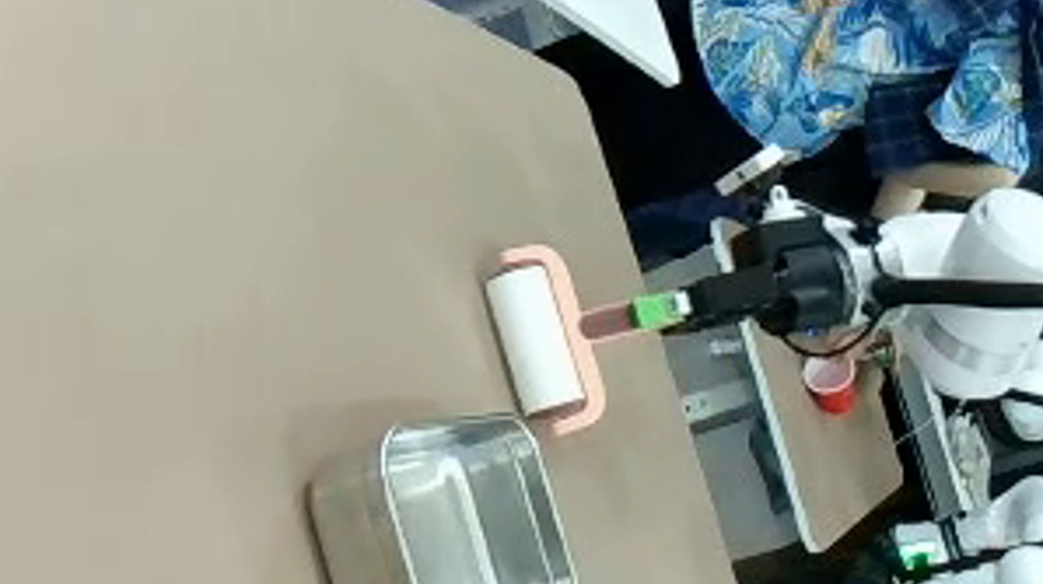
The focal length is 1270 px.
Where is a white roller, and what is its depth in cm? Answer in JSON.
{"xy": [540, 361], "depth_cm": 87.7}
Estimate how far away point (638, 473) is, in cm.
104.8
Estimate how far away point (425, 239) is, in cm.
83.5
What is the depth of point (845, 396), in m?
2.53
